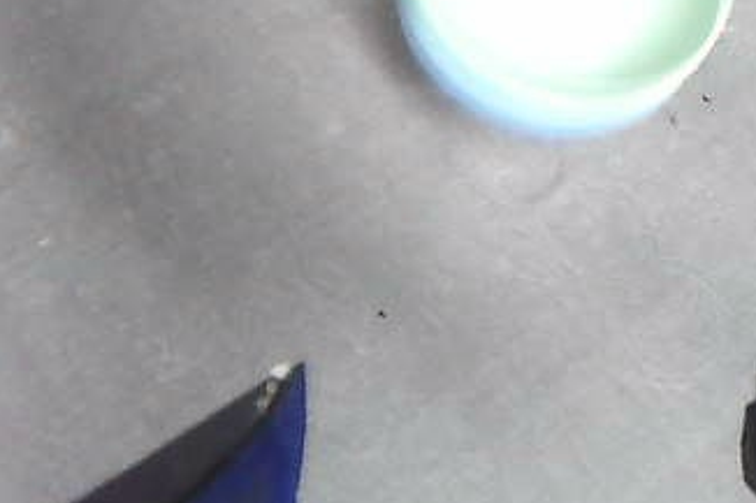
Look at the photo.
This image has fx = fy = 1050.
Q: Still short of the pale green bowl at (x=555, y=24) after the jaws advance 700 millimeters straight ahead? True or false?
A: false
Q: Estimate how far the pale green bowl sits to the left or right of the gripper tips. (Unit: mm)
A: 12 millimeters to the right
